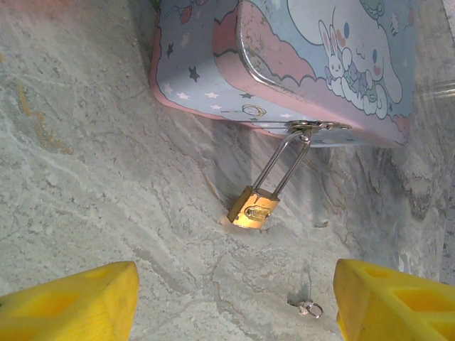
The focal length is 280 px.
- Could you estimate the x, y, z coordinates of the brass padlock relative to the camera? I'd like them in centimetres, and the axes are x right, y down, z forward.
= (1.4, 2.4, 17.8)
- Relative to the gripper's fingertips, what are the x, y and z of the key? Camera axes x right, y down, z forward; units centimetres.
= (6.7, 8.9, 15.9)
